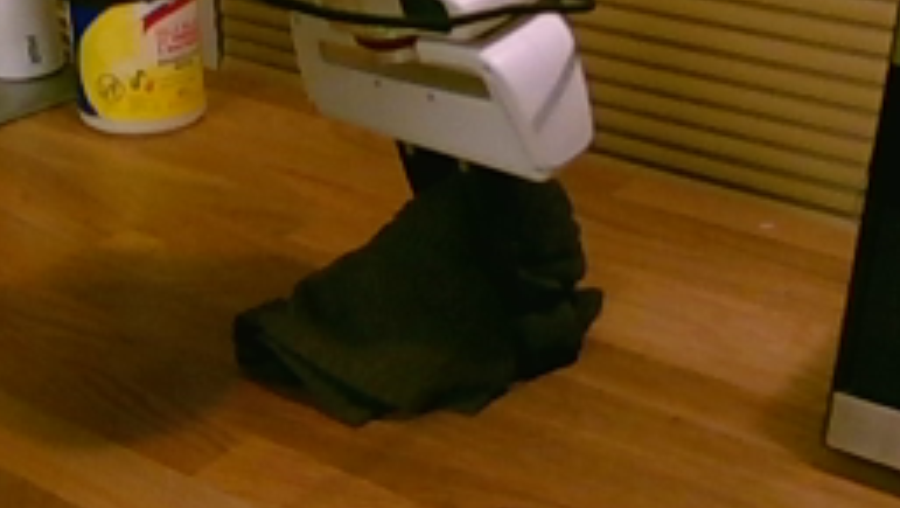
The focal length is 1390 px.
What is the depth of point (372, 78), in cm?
72.9
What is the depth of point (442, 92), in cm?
68.5
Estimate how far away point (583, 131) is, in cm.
65.6
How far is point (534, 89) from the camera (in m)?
0.634
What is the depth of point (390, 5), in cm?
64.4
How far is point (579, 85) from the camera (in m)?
0.648
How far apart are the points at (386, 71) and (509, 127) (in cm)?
9.5
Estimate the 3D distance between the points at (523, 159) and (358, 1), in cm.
10.7
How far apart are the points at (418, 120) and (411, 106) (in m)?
0.008
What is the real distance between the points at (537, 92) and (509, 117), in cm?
2.1
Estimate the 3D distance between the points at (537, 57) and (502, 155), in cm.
5.7
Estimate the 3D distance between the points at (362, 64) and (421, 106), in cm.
5.0
